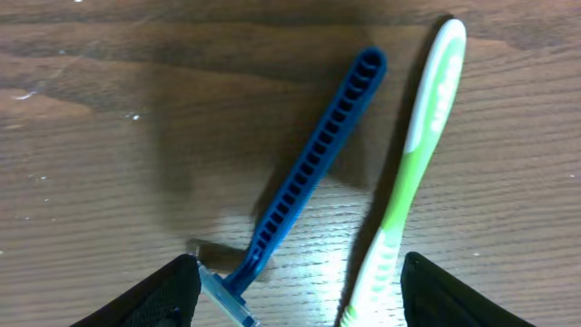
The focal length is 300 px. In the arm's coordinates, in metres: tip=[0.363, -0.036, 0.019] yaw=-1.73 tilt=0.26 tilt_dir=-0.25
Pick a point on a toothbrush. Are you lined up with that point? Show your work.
Toothbrush: at (442, 69)
Where the gripper would land: (288, 236)
Gap right in the picture ~ 0.055 m
Gap up in the picture ~ 0.066 m
Picture right, in the arm's axes = (cos(yaw), sin(yaw)) = (cos(-1.73), sin(-1.73)) = (-0.159, -0.987)
Picture up, in the arm's axes = (-sin(yaw), cos(yaw)) = (0.987, -0.159)
Move = gap right * picture right + gap up * picture up = 0.055 * (-0.159, -0.987) + 0.066 * (0.987, -0.159) = (0.056, -0.065) m
New position = tip + move = (0.363, -0.036) + (0.056, -0.065) = (0.419, -0.101) m
Distance to move = sqrt(0.056**2 + (-0.065)**2) = 0.086 m
Lined up (within 0.02 m)? 0.086 >= 0.02, so no
